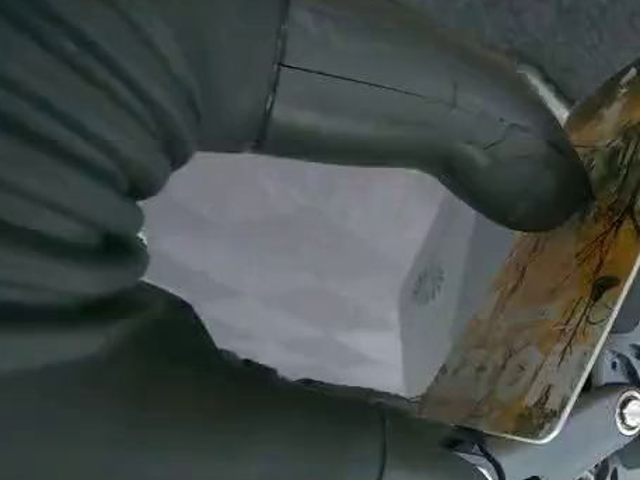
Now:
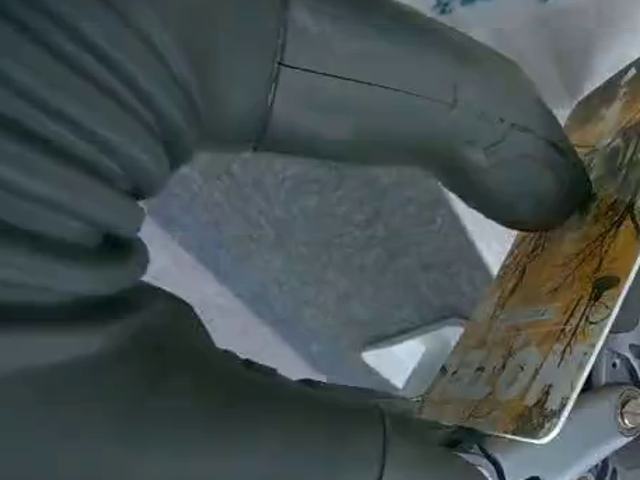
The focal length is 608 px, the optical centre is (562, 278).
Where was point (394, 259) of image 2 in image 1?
out of view
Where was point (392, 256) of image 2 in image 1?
out of view
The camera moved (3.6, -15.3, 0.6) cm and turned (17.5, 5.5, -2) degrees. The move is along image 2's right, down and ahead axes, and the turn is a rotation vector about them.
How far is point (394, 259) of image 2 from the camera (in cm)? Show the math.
Same point in image 1: out of view, so can't triangulate
Depth by eye ≈ 133.2 cm
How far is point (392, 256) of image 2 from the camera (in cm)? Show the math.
Same point in image 1: out of view, so can't triangulate
Depth by eye ≈ 132.4 cm
